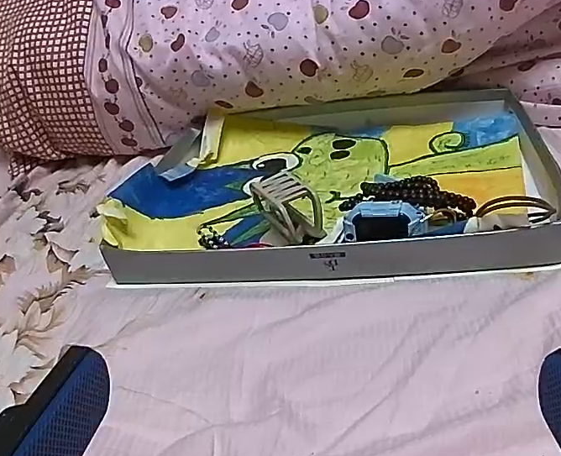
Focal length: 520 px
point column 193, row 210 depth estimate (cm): 46.3
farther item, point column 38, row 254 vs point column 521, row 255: point column 38, row 254
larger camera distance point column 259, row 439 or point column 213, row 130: point column 213, row 130
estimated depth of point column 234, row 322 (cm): 32.4
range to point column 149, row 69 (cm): 49.1
